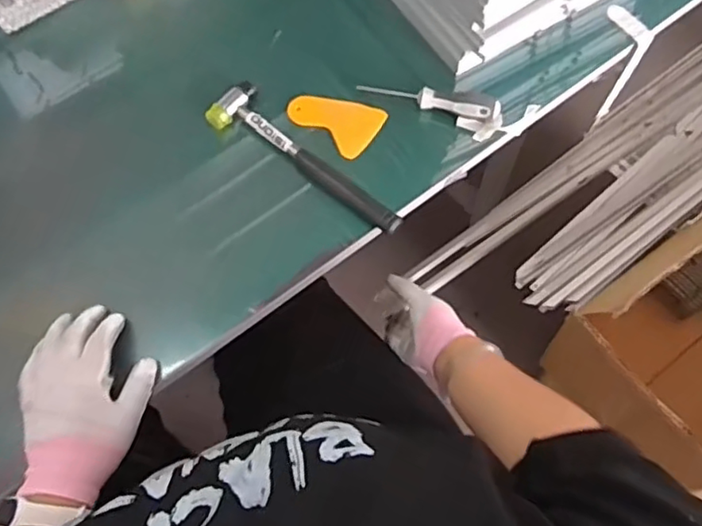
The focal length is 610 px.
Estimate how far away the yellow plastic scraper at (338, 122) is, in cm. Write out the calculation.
Opposite edges: (296, 96), (369, 146)
Physical size across the line of sight ≈ 9.7 cm
Size in pixels = √((369 - 296)² + (146 - 96)²) = 88 px
Distance = focal length · physical size / size in pixels = 610 · 9.7 / 88 = 67.2 cm
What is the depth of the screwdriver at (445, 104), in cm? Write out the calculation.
Opposite edges: (356, 86), (501, 112)
Physical size across the line of sight ≈ 16.1 cm
Size in pixels = √((501 - 356)² + (112 - 86)²) = 147 px
Distance = focal length · physical size / size in pixels = 610 · 16.1 / 147 = 66.8 cm
